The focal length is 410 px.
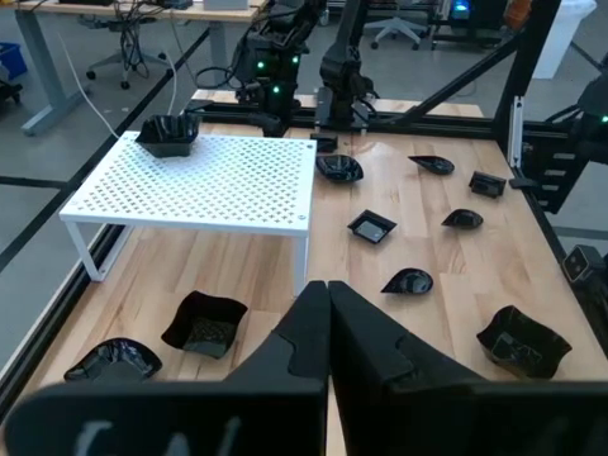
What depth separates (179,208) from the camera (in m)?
0.529

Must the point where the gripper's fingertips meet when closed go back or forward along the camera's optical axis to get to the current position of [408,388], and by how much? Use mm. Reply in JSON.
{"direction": "back", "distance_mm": 53}

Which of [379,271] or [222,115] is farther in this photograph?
[222,115]

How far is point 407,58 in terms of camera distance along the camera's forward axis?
3.601 m

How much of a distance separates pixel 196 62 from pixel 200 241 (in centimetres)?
307.4

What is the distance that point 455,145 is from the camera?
0.942 m

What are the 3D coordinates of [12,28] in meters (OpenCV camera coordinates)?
(-2.333, -1.593, 3.184)

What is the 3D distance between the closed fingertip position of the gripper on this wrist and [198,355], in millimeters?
456

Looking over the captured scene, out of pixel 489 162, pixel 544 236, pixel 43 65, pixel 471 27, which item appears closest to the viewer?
pixel 544 236

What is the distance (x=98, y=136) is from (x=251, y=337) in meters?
2.485

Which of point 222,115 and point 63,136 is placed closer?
point 222,115

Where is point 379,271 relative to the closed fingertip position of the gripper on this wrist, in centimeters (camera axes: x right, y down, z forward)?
(10.9, 4.8, 53.1)

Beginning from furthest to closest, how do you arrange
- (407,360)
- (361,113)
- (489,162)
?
1. (361,113)
2. (489,162)
3. (407,360)

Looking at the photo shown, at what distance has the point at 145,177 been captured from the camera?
1.900ft

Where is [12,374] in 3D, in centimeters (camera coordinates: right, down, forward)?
(-34.8, 17.4, 47.2)

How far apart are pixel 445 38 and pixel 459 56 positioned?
1.201 ft

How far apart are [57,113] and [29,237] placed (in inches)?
46.61

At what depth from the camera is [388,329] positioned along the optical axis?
3.00 inches

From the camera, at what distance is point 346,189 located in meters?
0.801

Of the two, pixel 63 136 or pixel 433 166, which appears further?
pixel 63 136

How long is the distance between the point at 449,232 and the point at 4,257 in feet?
6.208

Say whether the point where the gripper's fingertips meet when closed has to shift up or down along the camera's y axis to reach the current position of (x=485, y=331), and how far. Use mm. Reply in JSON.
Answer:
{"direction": "down", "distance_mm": 115}

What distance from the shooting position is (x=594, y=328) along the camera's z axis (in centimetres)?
57.3

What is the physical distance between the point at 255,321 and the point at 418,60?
11.708 ft

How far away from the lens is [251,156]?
63.1cm

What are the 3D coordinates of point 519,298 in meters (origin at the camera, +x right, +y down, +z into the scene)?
(0.318, 0.104, 0.611)

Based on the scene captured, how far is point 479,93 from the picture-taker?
2.576 m
